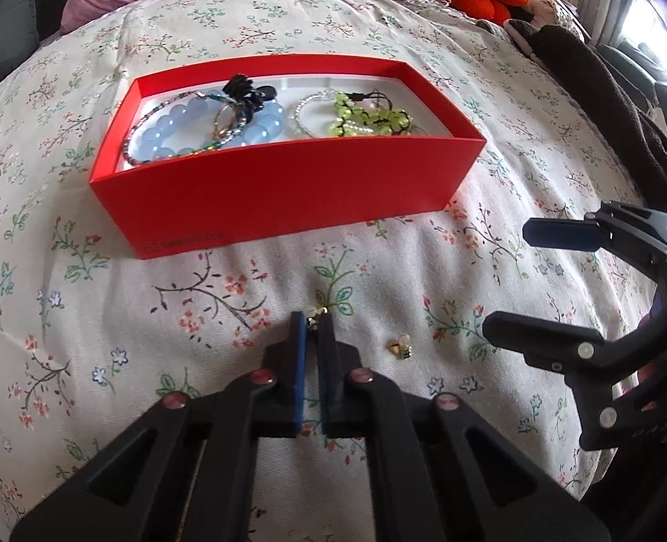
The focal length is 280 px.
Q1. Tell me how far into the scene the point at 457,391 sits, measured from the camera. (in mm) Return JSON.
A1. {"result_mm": 122}

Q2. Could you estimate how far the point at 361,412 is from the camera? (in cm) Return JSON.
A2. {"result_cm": 7.2}

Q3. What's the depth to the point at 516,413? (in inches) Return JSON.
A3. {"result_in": 4.5}

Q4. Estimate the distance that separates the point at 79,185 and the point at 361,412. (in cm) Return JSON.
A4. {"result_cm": 19.7}

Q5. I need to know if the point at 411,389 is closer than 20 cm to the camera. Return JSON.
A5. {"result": true}

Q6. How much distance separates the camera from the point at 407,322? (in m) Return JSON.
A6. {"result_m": 0.132}

